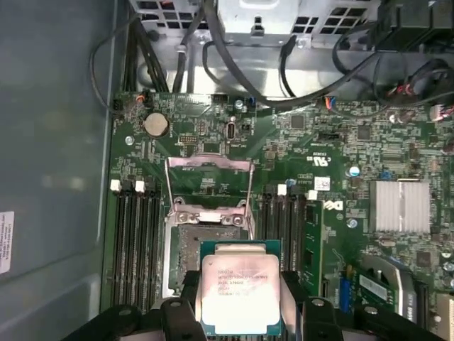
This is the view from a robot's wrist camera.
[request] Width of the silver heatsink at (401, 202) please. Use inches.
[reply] about 1.8 inches
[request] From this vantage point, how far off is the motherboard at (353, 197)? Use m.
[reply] about 0.238 meters
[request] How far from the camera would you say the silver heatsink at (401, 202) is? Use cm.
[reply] about 22.8 centimeters
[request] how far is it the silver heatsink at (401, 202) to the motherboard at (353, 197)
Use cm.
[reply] about 3.7 centimeters
